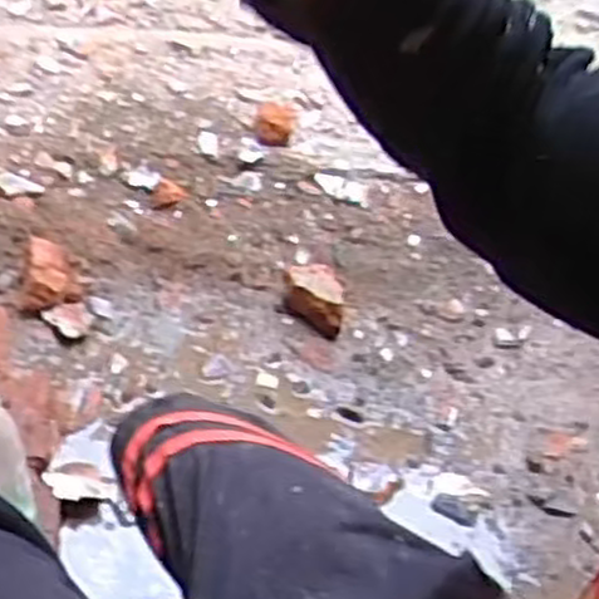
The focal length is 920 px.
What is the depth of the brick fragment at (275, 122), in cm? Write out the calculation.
Edges: (274, 102), (274, 147)
Real size ~ 6.8 cm
Size in the image = 147 - 102 = 45 px
Distance from the camera = focal length * real size / size in the image = 920 * 6.8 / 45 = 139.0 cm
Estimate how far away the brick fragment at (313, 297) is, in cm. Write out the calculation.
Edges: (321, 263), (322, 336)
Real size ~ 9.2 cm
Size in the image = sqrt((322 - 321)**2 + (336 - 263)**2) = 73 px
Distance from the camera = focal length * real size / size in the image = 920 * 9.2 / 73 = 115.9 cm
